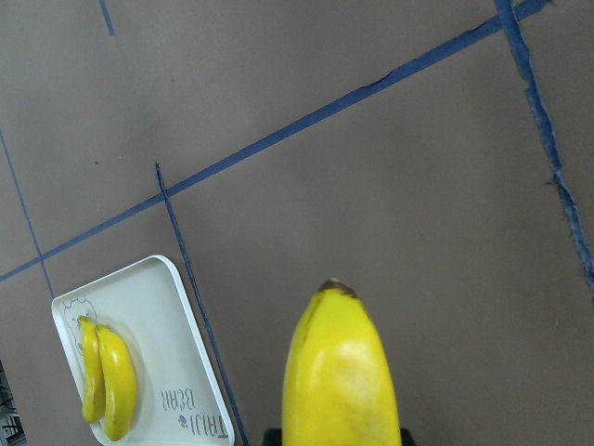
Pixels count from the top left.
### Please tell me the depth of the point at (290, 426) as seen from the camera. [centimetres] Roughly is fine. Format: JSON
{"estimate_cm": 13}

### What's the camera depth reading for the point at (302, 275)? [centimetres] Roughly is fine. Format: JSON
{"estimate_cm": 42}

### Now determine: the point at (237, 117) or the point at (61, 380), which is farther from the camera? Format: JSON
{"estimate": "point at (61, 380)"}

### i need the depth for the point at (152, 295)
[centimetres] Roughly is fine. Format: JSON
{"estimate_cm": 58}

### How far away does the point at (88, 251) sit from the point where this was shot? [centimetres] Roughly is fine. Format: JSON
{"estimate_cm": 66}

### Is the point at (201, 208) less than 100 centimetres away from where the picture was taken? Format: JSON
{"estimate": true}

